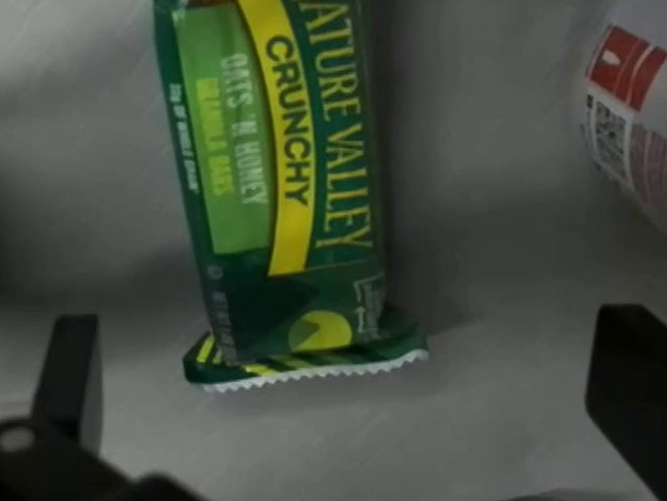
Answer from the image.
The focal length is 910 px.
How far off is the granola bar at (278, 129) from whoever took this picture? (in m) About 0.184 meters from the camera.
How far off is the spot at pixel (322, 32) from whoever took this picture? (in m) About 0.176 meters from the camera.
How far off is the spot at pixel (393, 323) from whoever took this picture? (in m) About 0.216 meters from the camera.
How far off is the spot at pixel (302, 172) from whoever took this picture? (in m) About 0.189 meters from the camera.
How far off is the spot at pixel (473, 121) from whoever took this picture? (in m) About 0.213 meters from the camera.
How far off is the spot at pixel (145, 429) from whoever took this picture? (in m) About 0.237 meters from the camera.
